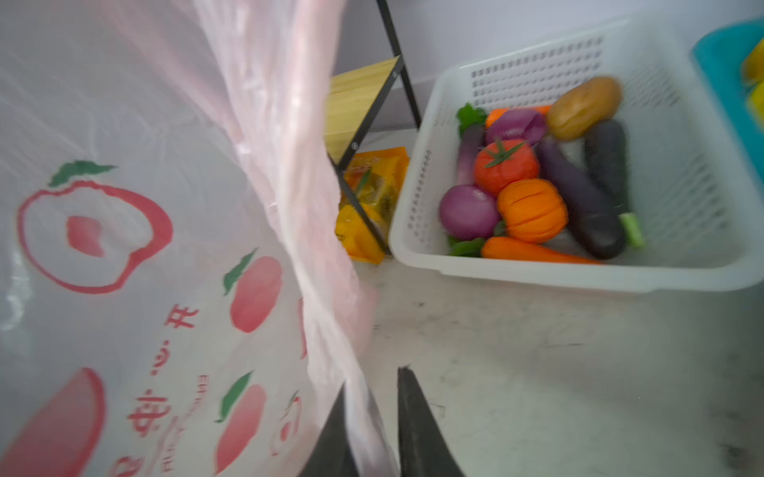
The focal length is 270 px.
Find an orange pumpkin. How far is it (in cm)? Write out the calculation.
Pixel: (529, 202)
Edge pixels: (521, 180), (543, 241)
Span in the image = sqrt((543 - 521)^2 + (241 - 180)^2) = 65 px
Real span: about 6.6 cm
Depth = focal length * real span / span in the image = 270 * 6.6 / 65 = 27.4 cm
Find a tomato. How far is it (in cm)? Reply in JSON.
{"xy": [505, 163], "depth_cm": 32.5}
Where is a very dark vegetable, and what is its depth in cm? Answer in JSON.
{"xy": [595, 227], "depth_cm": 26.0}
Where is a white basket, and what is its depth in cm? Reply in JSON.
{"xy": [688, 222], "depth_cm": 21.5}
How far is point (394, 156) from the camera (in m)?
0.410
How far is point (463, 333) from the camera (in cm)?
30.2
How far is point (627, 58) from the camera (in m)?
0.335
